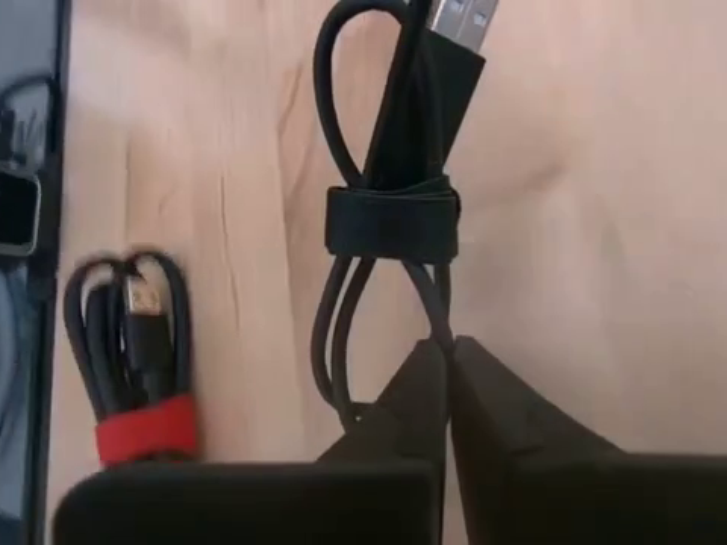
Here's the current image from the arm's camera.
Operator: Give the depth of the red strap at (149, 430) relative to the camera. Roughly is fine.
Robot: 16cm
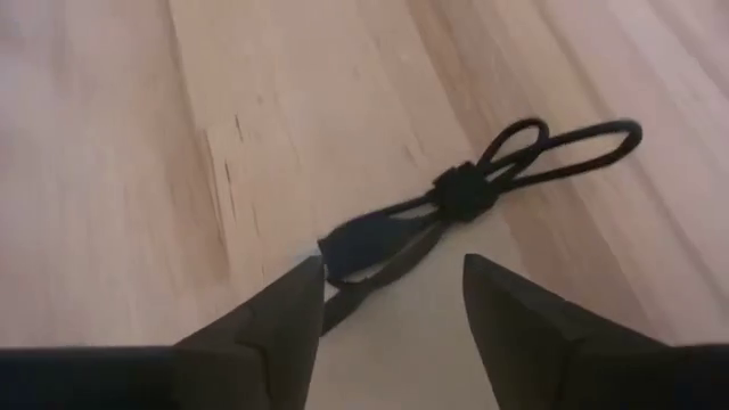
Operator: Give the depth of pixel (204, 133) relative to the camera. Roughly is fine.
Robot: 17cm
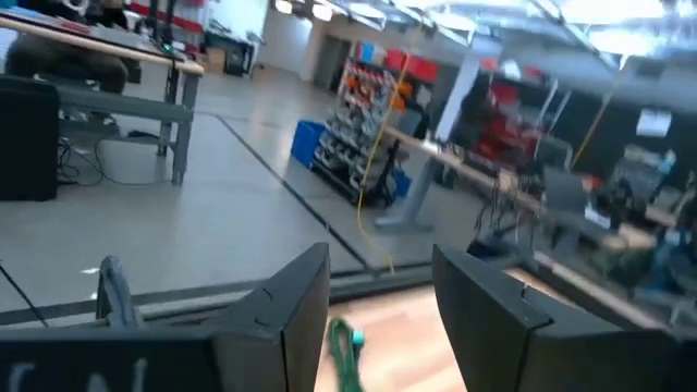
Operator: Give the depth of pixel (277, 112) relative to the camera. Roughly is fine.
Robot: 529cm
